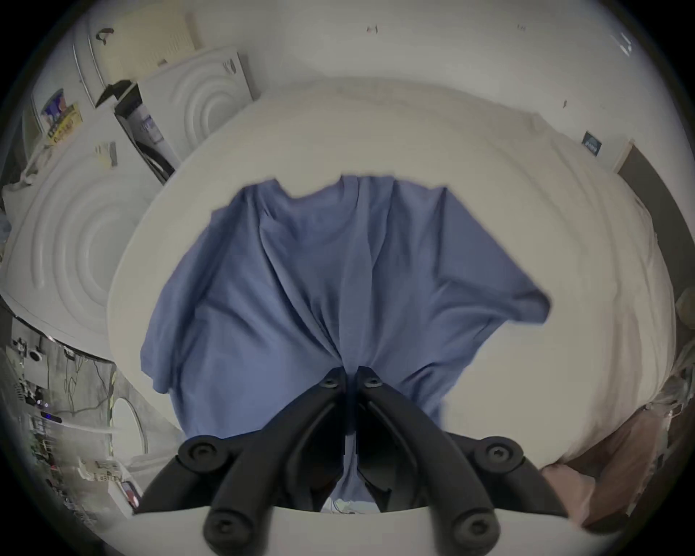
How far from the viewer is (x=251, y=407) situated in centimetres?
15.9

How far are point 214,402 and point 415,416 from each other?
20.6cm

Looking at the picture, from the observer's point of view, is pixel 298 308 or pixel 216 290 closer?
pixel 298 308

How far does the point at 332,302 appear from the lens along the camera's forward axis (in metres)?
0.186

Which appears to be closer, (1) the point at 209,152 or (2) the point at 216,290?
(2) the point at 216,290

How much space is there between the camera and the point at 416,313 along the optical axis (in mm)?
179

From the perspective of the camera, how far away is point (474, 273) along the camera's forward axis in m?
0.188

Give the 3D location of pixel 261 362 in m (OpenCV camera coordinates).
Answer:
(-0.081, 0.078, 0.173)

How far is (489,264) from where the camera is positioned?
0.193 metres

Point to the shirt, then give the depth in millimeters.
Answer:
(339, 269), 201 millimeters

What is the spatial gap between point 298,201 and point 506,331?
28.6 cm

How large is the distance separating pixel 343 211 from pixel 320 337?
14.4 centimetres

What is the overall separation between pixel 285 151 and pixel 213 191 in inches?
5.79

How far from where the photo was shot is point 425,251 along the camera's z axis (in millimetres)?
201

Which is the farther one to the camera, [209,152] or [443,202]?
[209,152]

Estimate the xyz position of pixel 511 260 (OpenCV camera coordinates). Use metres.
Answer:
(0.194, -0.022, 0.194)

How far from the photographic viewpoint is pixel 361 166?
0.888ft

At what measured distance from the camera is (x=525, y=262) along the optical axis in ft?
0.632
